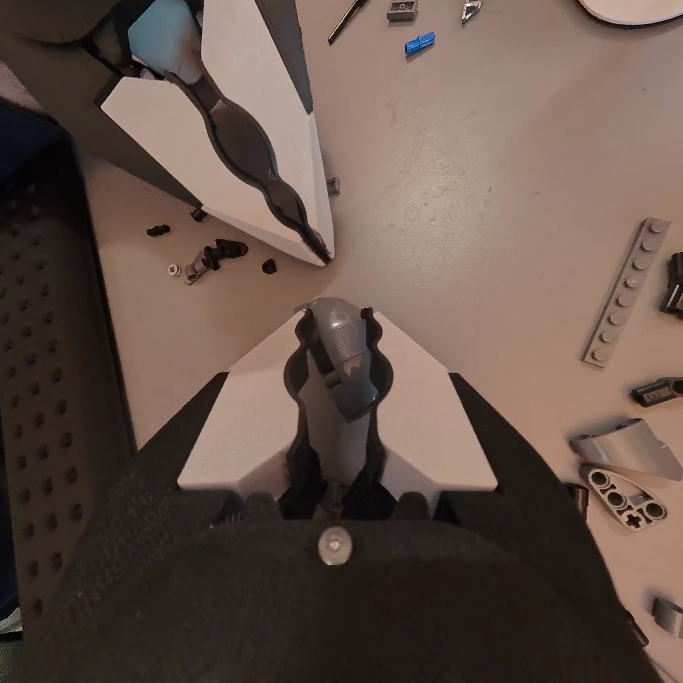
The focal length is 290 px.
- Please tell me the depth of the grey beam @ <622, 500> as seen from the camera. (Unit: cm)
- 11.1 cm
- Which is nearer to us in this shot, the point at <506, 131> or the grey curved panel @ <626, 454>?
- the grey curved panel @ <626, 454>
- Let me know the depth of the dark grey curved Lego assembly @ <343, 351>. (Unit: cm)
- 14.4 cm
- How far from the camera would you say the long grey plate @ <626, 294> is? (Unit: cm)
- 12.1 cm
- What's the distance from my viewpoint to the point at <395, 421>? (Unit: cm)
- 7.7 cm
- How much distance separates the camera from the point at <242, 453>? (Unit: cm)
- 6.8 cm
